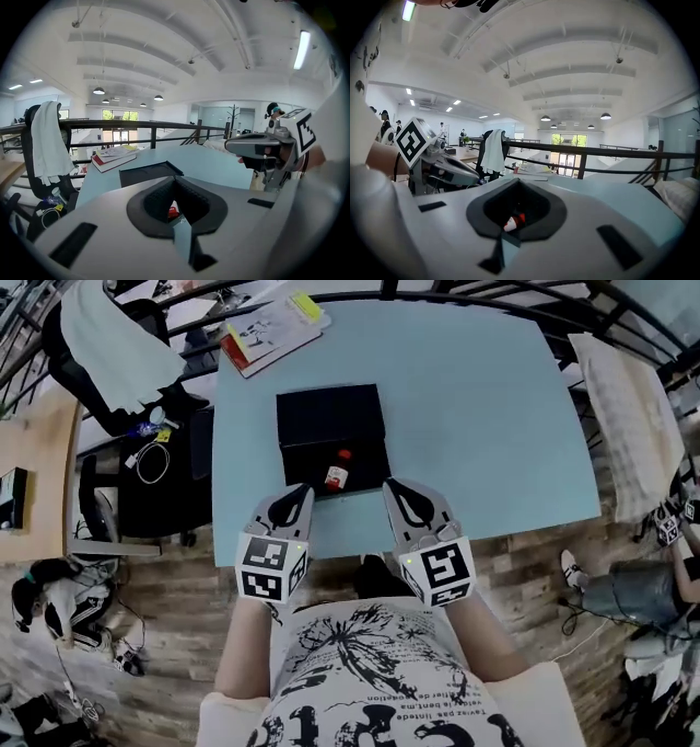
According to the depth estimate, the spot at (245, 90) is 8 feet from the camera.
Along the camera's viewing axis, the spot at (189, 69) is 12 feet out.
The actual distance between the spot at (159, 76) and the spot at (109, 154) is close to 18 feet.
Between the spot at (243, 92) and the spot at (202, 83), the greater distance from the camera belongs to the spot at (202, 83).
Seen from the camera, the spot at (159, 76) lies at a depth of 14 feet.
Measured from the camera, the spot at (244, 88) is 8 feet away.
